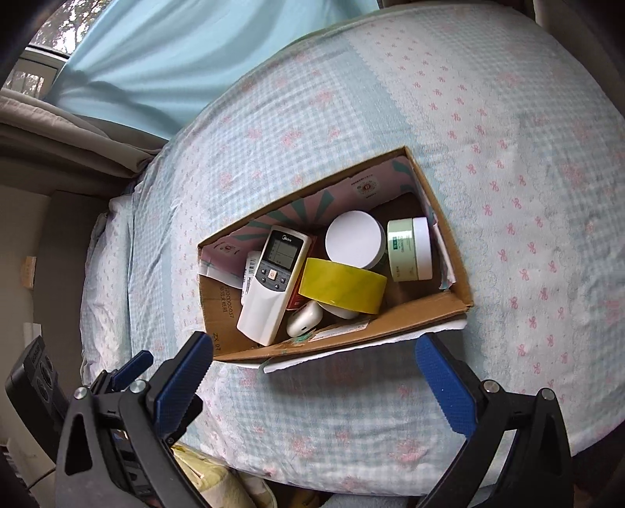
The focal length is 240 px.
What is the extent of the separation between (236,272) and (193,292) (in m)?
0.177

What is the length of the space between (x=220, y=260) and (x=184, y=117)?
0.949 metres

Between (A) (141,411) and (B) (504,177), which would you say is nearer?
(A) (141,411)

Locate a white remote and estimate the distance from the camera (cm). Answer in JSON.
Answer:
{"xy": [270, 285], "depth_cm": 30.9}

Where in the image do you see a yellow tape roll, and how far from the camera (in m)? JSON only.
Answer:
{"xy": [341, 285], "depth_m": 0.234}

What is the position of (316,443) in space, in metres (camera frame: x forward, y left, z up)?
(0.301, -0.007, -0.276)

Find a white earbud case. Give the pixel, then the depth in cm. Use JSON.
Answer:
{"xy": [302, 319], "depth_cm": 31.0}

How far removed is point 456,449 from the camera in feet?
0.672

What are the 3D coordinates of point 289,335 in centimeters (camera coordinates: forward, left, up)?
(32.8, 3.2, -9.7)

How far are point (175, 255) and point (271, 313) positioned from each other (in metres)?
0.393

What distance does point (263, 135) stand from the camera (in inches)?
17.41

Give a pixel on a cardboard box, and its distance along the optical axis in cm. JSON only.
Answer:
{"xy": [425, 308], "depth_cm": 21.2}

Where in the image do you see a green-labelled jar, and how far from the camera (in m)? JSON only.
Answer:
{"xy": [410, 248], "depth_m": 0.224}

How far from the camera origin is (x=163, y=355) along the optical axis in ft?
1.755

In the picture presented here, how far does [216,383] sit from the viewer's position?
0.418 metres

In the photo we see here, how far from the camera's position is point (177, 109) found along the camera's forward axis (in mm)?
780

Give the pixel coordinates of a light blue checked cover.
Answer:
(508,156)

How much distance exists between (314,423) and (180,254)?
47.8cm

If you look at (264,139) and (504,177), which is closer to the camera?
(504,177)

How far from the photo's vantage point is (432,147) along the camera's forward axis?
282 millimetres

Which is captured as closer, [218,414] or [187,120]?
[218,414]

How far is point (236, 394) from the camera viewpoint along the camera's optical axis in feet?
1.278

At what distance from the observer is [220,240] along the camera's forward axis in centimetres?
33.6
